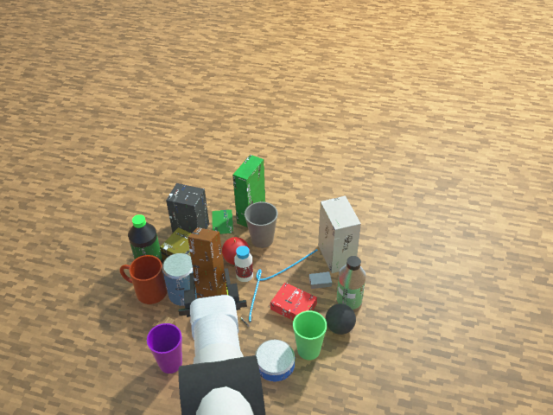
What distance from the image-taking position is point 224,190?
66.44 inches

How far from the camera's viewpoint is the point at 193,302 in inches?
39.79

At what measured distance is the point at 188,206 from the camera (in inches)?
57.84

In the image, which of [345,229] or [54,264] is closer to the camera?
[345,229]

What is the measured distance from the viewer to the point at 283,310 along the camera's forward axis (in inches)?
54.20

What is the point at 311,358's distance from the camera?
1307 mm

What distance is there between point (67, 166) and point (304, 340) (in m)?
0.940

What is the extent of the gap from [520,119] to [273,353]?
1114 mm

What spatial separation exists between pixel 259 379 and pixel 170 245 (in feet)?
2.343

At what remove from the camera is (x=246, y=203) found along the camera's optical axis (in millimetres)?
1522

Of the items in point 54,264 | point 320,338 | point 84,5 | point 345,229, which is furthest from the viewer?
point 84,5

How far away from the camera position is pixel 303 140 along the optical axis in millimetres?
1836

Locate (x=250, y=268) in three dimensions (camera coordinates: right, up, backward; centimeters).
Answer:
(-6.2, -14.4, -143.6)

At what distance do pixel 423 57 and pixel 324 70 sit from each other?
0.352 metres

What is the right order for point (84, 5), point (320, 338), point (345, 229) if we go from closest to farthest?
point (320, 338) → point (345, 229) → point (84, 5)

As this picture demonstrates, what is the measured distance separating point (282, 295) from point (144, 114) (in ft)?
2.817

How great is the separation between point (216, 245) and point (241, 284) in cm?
39.9

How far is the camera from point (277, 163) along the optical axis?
69.41 inches

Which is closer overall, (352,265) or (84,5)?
(352,265)

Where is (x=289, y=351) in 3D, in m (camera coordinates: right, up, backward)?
(0.026, -0.303, -1.288)

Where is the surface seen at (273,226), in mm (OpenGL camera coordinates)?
(-8, -48, -1490)

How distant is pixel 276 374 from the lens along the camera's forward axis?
1.254m

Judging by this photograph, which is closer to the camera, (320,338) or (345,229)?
(320,338)
